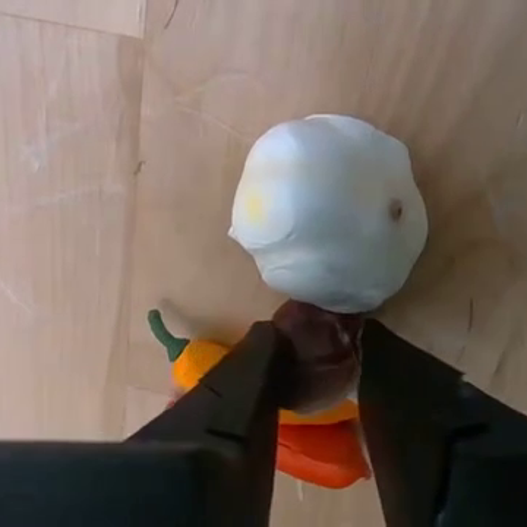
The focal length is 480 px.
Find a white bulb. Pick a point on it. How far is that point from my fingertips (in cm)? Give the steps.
Where the fingertips would meet: pixel (315, 351), depth ≈ 11.0 cm
White bulb: pixel (328, 207), depth ≈ 7.4 cm
Ahead = object depth − fingertip depth = 7.4 − 11.0 = -3.6 cm
Right of the fingertips ≈ -0.1 cm
Down from the fingertips ≈ -2.9 cm
Total distance = √(ahead² + right² + down²) = √((-3.6)² + (-0.1)² + (-2.9)²) = 4.6 cm
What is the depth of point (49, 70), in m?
0.10
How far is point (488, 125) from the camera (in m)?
0.09
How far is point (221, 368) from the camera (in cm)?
8.0
